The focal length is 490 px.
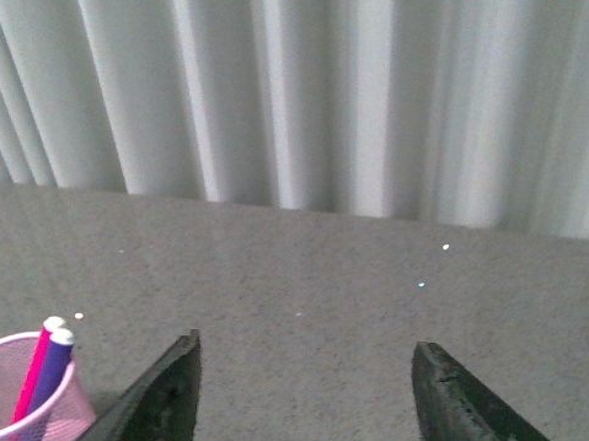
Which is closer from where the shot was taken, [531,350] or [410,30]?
[531,350]

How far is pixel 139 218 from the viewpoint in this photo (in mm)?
676

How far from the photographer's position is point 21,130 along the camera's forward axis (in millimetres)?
749

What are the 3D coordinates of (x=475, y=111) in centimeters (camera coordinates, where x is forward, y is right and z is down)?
(57.5, 20.6, -12.5)

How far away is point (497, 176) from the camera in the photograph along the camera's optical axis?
1.948 ft

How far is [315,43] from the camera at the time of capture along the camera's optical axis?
1.941ft

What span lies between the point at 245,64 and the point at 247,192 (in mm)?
180

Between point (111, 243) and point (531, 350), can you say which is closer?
point (531, 350)

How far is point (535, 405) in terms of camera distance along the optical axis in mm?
376

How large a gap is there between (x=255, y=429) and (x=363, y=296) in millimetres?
187

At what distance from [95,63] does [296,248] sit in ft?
1.192

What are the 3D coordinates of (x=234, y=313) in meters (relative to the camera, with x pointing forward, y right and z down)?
(0.491, -0.061, 0.095)

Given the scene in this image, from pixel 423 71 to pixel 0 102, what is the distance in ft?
2.048

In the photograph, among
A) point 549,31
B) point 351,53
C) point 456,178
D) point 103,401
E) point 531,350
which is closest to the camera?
point 103,401

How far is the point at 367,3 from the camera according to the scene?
0.539 metres

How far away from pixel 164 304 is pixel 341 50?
359 millimetres

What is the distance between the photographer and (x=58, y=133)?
2.386 ft

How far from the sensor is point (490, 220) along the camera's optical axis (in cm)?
62.3

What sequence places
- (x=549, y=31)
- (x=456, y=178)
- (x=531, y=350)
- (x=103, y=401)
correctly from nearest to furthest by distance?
(x=103, y=401), (x=531, y=350), (x=549, y=31), (x=456, y=178)

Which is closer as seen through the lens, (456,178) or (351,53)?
(351,53)

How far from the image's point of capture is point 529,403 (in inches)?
14.85

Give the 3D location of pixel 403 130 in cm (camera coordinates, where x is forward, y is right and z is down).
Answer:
(60.1, 13.1, -10.8)

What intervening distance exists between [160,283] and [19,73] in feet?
1.282
